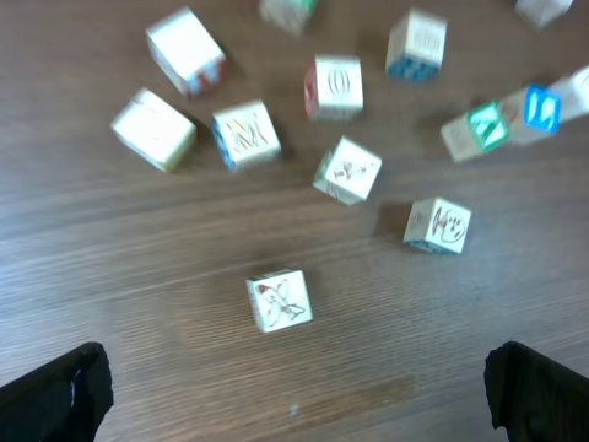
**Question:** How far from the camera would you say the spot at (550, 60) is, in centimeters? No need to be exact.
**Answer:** The spot at (550, 60) sits about 32 cm away.

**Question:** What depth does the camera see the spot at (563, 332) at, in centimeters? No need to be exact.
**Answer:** Somewhere near 30 cm.

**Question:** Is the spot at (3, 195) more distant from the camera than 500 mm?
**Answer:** No

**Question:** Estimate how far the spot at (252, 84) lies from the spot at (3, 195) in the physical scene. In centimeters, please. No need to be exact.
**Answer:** That's roughly 16 cm.

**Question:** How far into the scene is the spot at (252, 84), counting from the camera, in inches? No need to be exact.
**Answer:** 10 in or so.

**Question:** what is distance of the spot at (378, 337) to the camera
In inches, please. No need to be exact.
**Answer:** 11 in or so.

